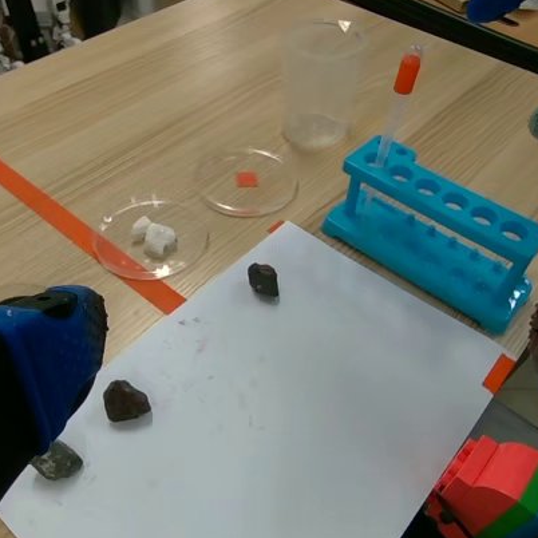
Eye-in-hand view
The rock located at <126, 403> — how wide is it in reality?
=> 2.4 centimetres
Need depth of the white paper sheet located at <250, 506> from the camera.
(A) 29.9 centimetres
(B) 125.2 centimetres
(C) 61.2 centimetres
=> A
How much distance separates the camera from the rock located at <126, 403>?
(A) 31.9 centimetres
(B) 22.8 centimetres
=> A
